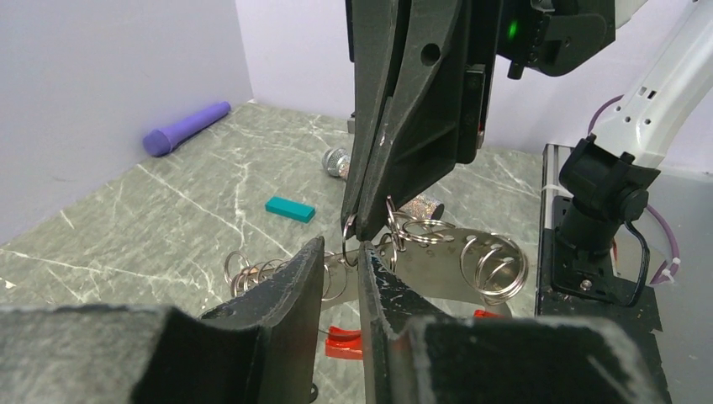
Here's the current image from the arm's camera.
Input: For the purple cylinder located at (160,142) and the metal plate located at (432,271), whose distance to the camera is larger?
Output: The purple cylinder
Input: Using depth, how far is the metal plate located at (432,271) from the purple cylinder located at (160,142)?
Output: 27.1 inches
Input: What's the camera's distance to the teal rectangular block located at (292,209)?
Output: 21.8 inches
